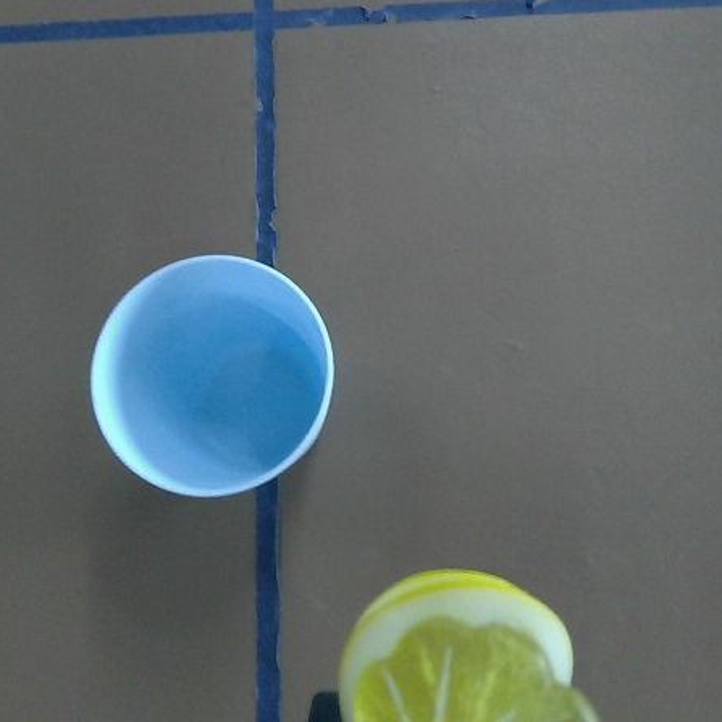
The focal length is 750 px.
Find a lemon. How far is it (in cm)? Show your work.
Location: (456, 645)
Endpoints: (346, 646), (570, 646)
Apparent size = 570 − 346 = 224 px
True size ≈ 4.2 cm
Depth = focal length × true size ÷ apparent size = 750 × 4.2 ÷ 224 = 14.1 cm
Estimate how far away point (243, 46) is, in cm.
35.6
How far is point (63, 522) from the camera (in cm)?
30.9
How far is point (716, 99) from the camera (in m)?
0.345
